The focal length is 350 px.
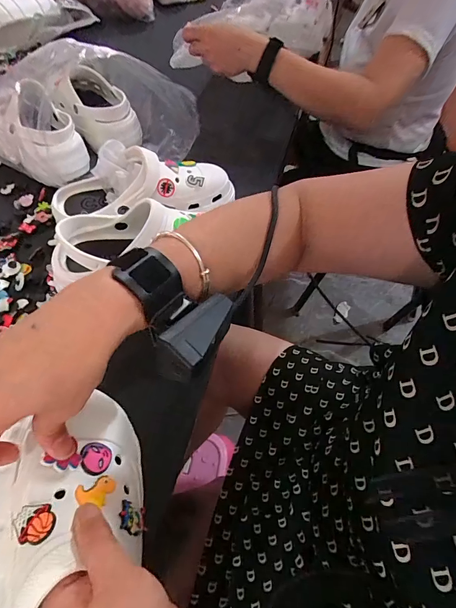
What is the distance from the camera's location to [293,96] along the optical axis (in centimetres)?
61.0

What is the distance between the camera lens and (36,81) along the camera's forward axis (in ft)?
1.974

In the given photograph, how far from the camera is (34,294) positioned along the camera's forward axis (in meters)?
0.487

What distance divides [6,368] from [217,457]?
0.814 metres

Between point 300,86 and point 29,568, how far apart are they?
2.257 ft

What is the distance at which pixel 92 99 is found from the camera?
72.3cm

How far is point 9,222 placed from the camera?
57.3 centimetres

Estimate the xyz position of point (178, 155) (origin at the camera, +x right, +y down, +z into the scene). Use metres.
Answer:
(-0.091, -0.274, 0.655)

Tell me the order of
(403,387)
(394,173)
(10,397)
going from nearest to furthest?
1. (10,397)
2. (403,387)
3. (394,173)

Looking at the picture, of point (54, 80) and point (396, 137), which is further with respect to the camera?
point (396, 137)

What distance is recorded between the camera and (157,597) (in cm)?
21.0

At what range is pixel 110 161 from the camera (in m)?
0.473

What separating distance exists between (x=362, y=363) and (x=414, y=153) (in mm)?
665

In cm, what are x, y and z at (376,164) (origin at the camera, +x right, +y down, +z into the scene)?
(37.9, -35.7, 90.6)

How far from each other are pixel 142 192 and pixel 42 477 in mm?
339

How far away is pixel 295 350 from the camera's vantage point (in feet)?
2.047

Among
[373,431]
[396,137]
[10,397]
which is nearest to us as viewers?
[10,397]

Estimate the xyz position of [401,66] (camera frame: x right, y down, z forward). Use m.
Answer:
(0.292, -0.400, 0.597)

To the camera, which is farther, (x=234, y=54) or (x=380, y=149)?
(x=380, y=149)

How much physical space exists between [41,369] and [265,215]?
21.4 centimetres

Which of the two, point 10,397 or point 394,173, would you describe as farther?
point 394,173

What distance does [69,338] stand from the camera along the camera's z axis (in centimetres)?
20.7

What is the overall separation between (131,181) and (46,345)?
31.9cm
